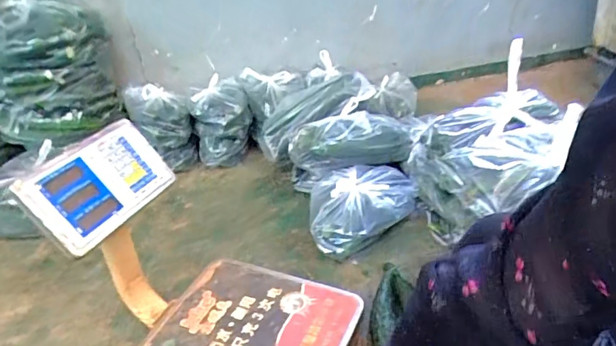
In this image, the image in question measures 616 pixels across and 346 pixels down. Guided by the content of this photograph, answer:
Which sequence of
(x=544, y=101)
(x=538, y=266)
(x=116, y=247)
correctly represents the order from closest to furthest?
1. (x=538, y=266)
2. (x=116, y=247)
3. (x=544, y=101)

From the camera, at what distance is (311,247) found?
1.144 metres

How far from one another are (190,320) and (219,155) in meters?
0.605

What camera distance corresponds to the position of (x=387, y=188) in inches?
44.68

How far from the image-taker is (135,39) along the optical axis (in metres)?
1.413

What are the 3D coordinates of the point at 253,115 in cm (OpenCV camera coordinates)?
(-16.5, -17.3, 140.8)

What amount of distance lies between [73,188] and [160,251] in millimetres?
454

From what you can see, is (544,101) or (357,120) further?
(357,120)

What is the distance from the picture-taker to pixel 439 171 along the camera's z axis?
98.6 cm

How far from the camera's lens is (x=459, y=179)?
2.986ft

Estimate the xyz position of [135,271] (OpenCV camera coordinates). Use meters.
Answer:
(-0.324, 0.185, 0.878)

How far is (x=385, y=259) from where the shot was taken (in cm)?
110.7

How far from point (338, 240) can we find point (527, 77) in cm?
119.6

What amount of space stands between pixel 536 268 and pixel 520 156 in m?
0.642

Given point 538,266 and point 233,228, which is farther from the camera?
point 233,228

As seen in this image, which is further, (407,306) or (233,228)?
(233,228)

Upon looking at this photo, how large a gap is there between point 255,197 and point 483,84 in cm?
140.5

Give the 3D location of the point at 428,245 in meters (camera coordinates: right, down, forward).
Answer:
(0.288, 0.174, 1.123)

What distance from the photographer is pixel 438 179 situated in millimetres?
1045

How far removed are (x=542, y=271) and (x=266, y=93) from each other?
118.8 centimetres

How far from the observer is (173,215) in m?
1.241

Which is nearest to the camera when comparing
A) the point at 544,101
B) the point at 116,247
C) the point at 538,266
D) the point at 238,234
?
the point at 538,266

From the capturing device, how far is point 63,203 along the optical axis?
712mm
